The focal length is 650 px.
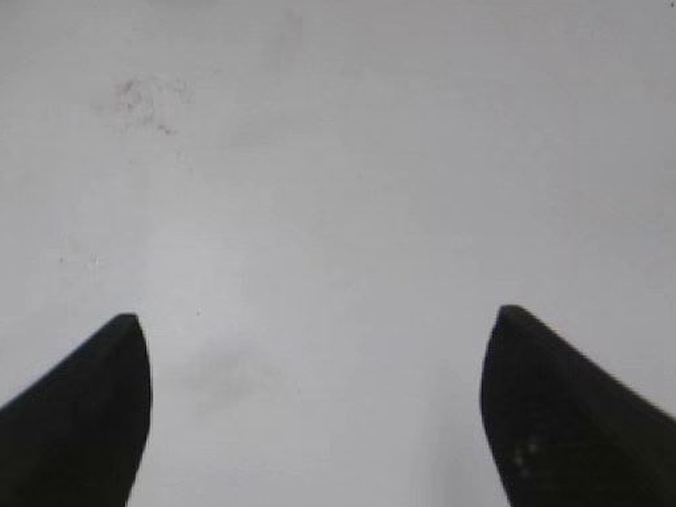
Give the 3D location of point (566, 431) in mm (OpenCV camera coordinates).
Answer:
(31, 24, 92)

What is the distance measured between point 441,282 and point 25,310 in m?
0.244

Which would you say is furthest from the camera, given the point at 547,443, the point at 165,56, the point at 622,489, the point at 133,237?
the point at 165,56

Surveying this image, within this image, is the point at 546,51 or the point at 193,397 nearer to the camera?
the point at 193,397

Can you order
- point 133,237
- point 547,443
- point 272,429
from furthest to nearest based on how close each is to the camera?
point 133,237
point 272,429
point 547,443

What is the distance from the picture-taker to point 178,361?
375mm

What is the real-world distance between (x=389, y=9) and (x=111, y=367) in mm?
378

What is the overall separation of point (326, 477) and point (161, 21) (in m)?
0.305

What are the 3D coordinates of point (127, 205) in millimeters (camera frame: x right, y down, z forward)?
(-130, -30, 399)

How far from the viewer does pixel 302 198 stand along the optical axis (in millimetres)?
396

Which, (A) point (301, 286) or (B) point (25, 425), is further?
(A) point (301, 286)

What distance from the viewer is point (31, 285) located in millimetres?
390

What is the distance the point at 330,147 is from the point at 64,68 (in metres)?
0.185

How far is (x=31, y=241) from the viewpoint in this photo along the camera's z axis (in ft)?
1.301

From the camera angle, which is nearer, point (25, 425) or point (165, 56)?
point (25, 425)

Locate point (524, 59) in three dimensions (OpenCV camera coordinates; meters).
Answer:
(0.118, -0.123, 0.412)

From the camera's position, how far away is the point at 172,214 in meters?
0.397

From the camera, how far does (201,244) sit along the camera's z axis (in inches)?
15.41

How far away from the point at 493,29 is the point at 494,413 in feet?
1.156

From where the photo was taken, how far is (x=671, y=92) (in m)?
0.402

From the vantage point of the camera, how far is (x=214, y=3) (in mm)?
431

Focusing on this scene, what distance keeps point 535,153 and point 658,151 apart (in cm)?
7.1

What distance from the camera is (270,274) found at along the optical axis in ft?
1.263
